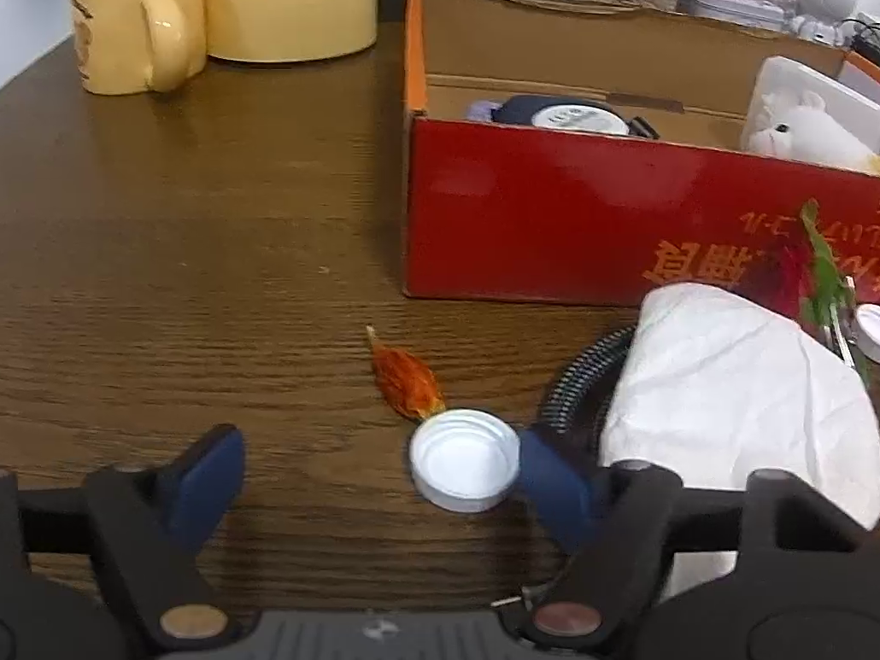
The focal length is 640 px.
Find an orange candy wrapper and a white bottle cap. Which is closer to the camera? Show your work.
Orange candy wrapper: pixel (407, 379), depth: about 18.4 cm
White bottle cap: pixel (462, 460), depth: about 16.3 cm
Compare the depths: 16.3 < 18.4
Answer: white bottle cap
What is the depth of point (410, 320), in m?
0.22
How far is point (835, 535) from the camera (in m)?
0.07
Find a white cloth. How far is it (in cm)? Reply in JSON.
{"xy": [742, 392], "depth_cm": 14.9}
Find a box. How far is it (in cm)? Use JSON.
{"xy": [687, 230], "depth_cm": 20.0}
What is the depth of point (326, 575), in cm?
14.5
